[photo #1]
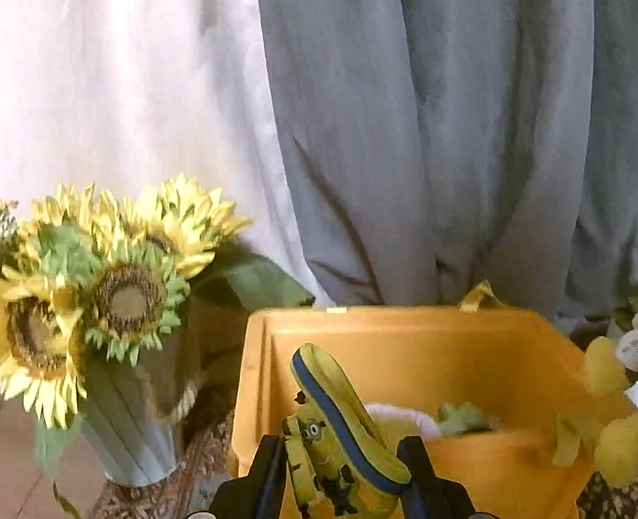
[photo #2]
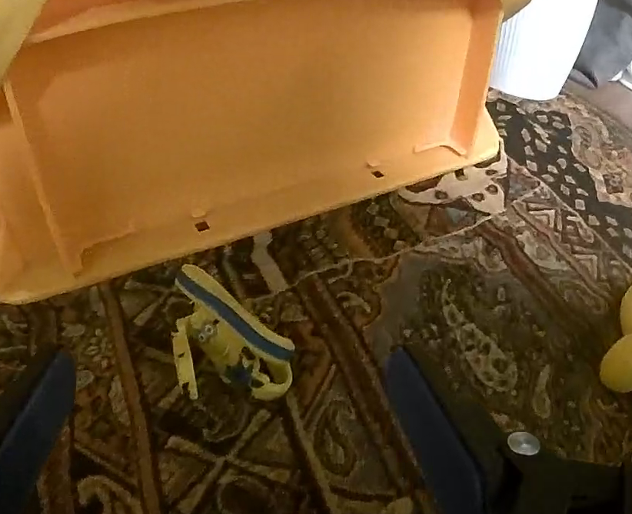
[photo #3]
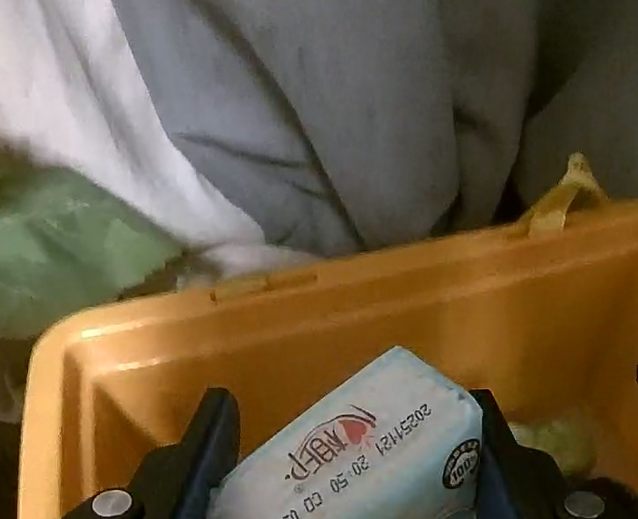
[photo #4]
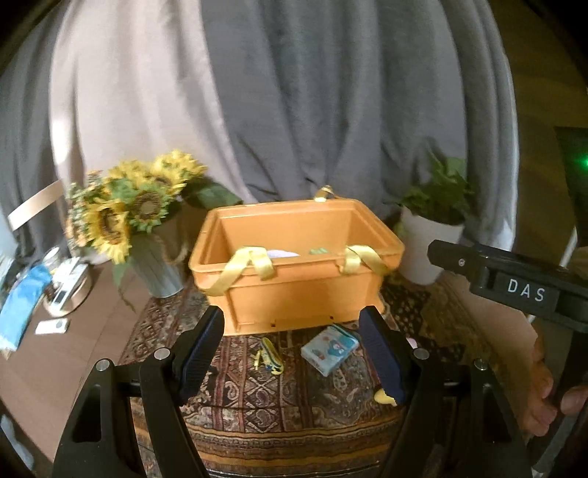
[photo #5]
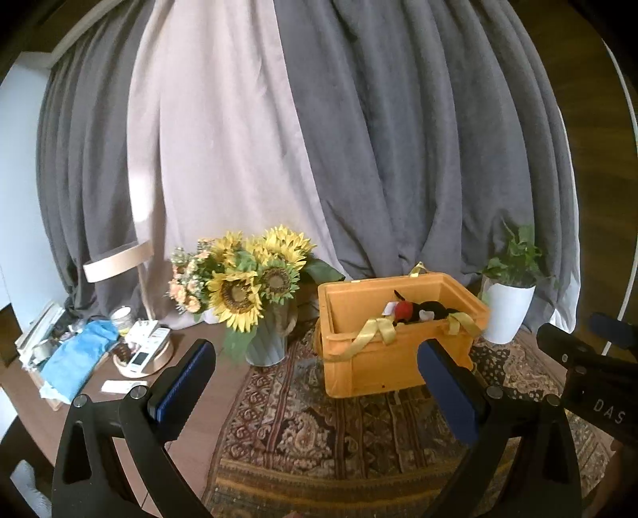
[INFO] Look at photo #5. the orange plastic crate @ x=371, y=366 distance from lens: 14.6 in
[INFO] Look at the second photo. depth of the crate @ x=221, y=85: 6.5 in
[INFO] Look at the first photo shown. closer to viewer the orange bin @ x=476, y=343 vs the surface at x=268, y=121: The orange bin @ x=476, y=343
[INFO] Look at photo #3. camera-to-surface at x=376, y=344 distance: 8.3 in
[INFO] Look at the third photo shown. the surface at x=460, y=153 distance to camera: 10.8 in
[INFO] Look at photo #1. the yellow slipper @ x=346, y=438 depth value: 3.8 in
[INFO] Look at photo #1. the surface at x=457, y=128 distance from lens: 14.8 in
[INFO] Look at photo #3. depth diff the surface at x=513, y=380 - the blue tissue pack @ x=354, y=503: 6.7 in
